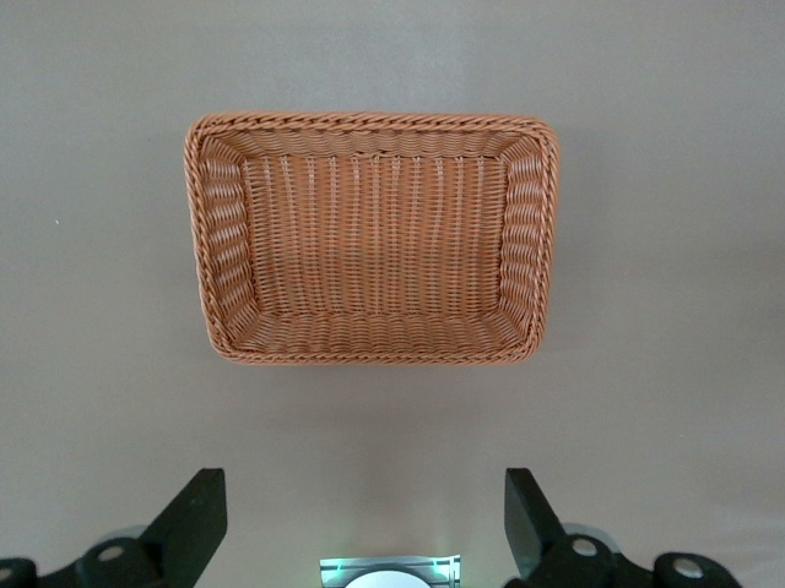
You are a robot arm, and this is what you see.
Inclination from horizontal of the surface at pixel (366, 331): 70 deg
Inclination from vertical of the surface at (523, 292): 16 deg
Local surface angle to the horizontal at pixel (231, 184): 62 deg
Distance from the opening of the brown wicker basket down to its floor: 5.9 cm
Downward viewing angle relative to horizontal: 74 deg
